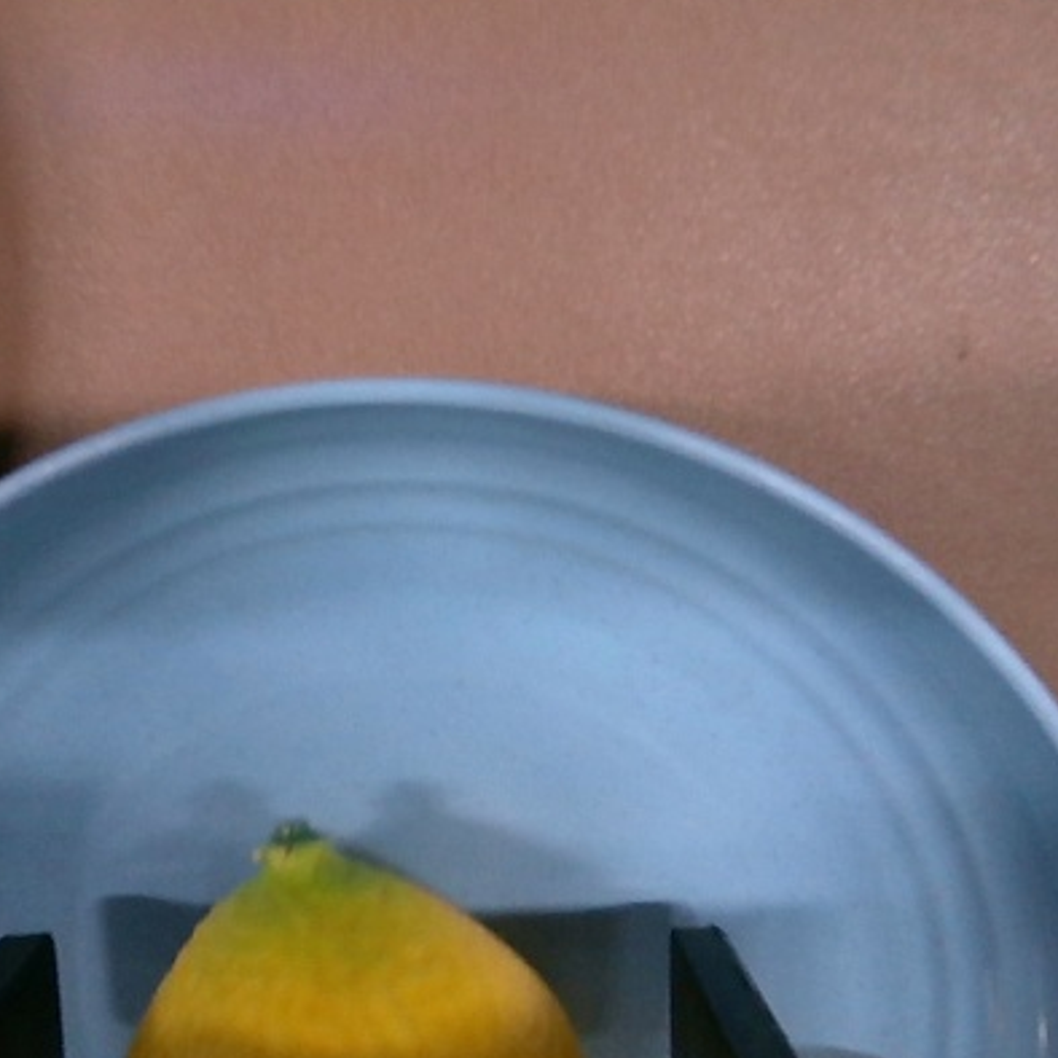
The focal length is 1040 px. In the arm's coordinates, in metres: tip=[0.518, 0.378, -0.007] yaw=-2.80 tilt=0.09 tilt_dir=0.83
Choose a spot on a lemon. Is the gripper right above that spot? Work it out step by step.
Lemon: at (355, 1032)
Where the gripper would land: (367, 943)
Gap right in the picture ≈ 0.006 m
Gap up in the picture ≈ 0.016 m (as if seen from straight overhead; perspective puts the point's pixel below the landing spot)
Picture right, in the arm's axes = (cos(yaw), sin(yaw)) = (cos(-2.80), sin(-2.80)) = (-0.942, -0.335)
Picture up, in the arm's axes = (-sin(yaw), cos(yaw)) = (0.335, -0.942)
Move = gap right * picture right + gap up * picture up = 0.006 * (-0.942, -0.335) + 0.016 * (0.335, -0.942) = (0.000, -0.017) m
New position = tip + move = (0.518, 0.378) + (0.000, -0.017) = (0.518, 0.361) m
Length of the move = sqrt(0.000^2 + (-0.017)^2) = 0.017 m
Lined up (within 0.02 m)? 0.017 < 0.02, so yes
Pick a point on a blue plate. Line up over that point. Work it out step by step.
Blue plate: at (648, 640)
Where the gripper would land: (367, 943)
Gap right in the picture ≈ 0.042 m
Gap up in the picture ≈ 0.052 m
Picture right, in the arm's axes = (cos(yaw), sin(yaw)) = (cos(-2.80), sin(-2.80)) = (-0.942, -0.335)
Picture up, in the arm's axes = (-sin(yaw), cos(yaw)) = (0.335, -0.942)
Move = gap right * picture right + gap up * picture up = 0.042 * (-0.942, -0.335) + 0.052 * (0.335, -0.942) = (-0.022, -0.063) m
New position = tip + move = (0.518, 0.378) + (-0.022, -0.063) = (0.496, 0.315) m
Length of the move = sqrt((-0.022)^2 + (-0.063)^2) = 0.067 m
Lined up before the move (within 0.02 m)? 0.067 >= 0.02, so no
